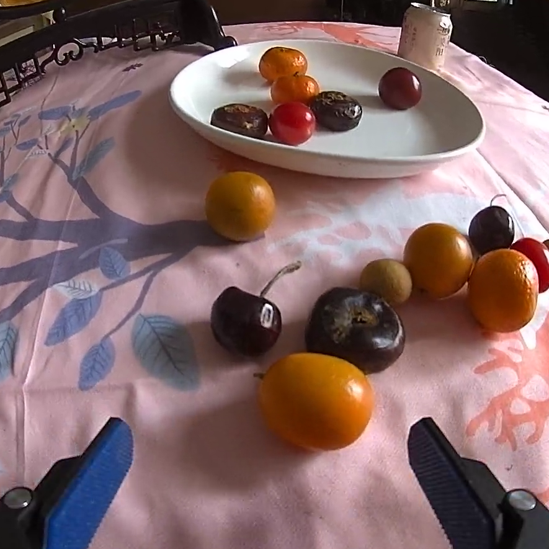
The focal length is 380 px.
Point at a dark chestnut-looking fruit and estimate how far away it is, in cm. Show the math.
Position in the image: (353, 324)
Edges: (311, 311), (404, 346)
Size in pixels = √((404 − 311)² + (346 − 311)²) = 99 px
Real size ≈ 4.0 cm
Distance from the camera = focal length × real size / size in pixels = 380 × 4.0 / 99 = 15.4 cm
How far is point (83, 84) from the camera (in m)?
0.364
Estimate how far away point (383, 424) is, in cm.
14.5
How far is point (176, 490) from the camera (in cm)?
12.9
